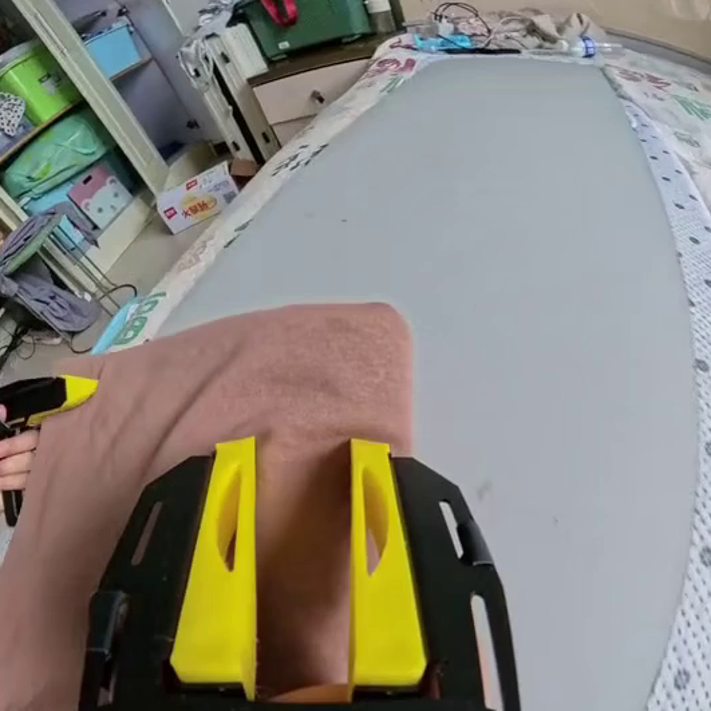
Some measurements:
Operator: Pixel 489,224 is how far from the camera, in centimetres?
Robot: 36.7 centimetres
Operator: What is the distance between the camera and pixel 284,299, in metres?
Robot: 0.364 metres
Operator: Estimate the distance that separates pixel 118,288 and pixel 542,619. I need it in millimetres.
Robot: 2033 millimetres
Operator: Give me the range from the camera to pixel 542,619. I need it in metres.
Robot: 0.133 metres
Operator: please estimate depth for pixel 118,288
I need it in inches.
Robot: 65.7 inches
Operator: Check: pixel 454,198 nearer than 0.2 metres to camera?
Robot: no
